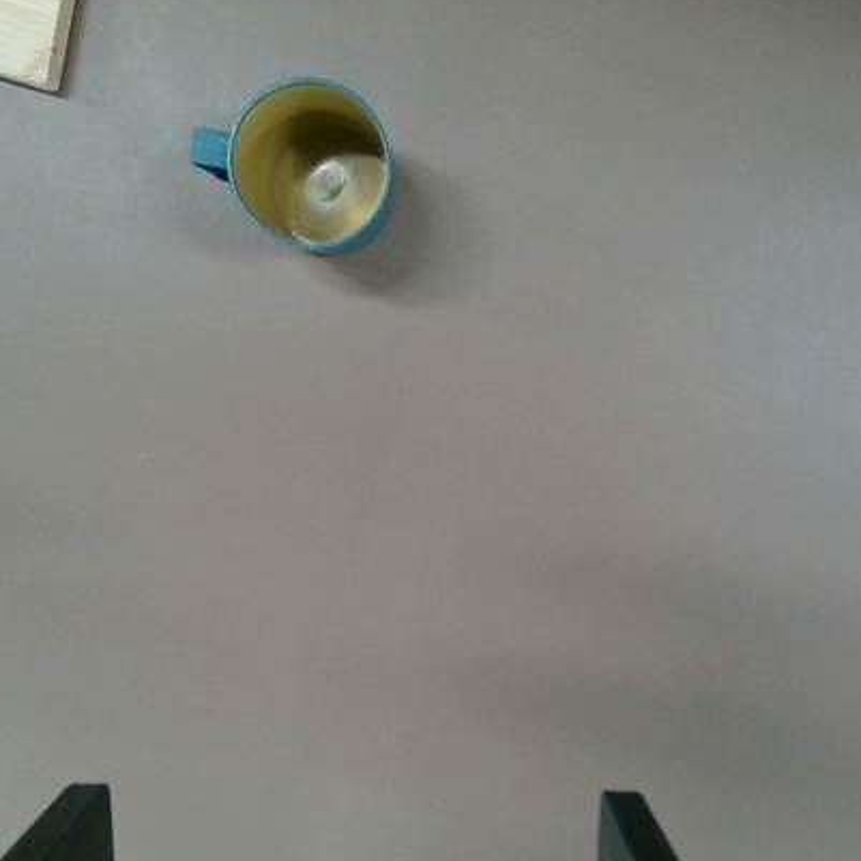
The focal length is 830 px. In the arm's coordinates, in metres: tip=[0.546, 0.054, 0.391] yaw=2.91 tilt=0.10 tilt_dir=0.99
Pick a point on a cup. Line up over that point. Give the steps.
Cup: at (305, 157)
Spot straight below the gripper: (414, 475)
Gap right in the image ≈ -0.063 m
Gap up in the image ≈ 0.197 m
Image right, in the arm's axes = (cos(yaw), sin(yaw)) = (cos(2.91), sin(2.91)) = (-0.973, 0.230)
Image up, in the arm's axes = (-sin(yaw), cos(yaw)) = (-0.230, -0.973)
Move = gap right · image right + gap up · image up = -0.063 · (-0.973, 0.230) + 0.197 · (-0.230, -0.973) = (0.016, -0.206) m
New position = tip + move = (0.546, 0.054) + (0.016, -0.206) = (0.562, -0.152) m
Distance to move = √(0.016² + (-0.206)²) = 0.207 m
Already lined up (within 0.02 m)? 0.207 ≥ 0.02, so no
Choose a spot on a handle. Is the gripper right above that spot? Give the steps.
Handle: at (209, 142)
Spot straight below the gripper: (414, 475)
Gap right in the image ≈ -0.102 m
Gap up in the image ≈ 0.191 m
Image right, in the arm's axes = (cos(yaw), sin(yaw)) = (cos(2.91), sin(2.91)) = (-0.973, 0.230)
Image up, in the arm's axes = (-sin(yaw), cos(yaw)) = (-0.230, -0.973)
Move = gap right · image right + gap up · image up = -0.102 · (-0.973, 0.230) + 0.191 · (-0.230, -0.973) = (0.055, -0.209) m
New position = tip + move = (0.546, 0.054) + (0.055, -0.209) = (0.601, -0.155) m
Distance to move = √(0.055² + (-0.209)²) = 0.216 m
Lined up (within 0.02 m)? 0.216 ≥ 0.02, so no
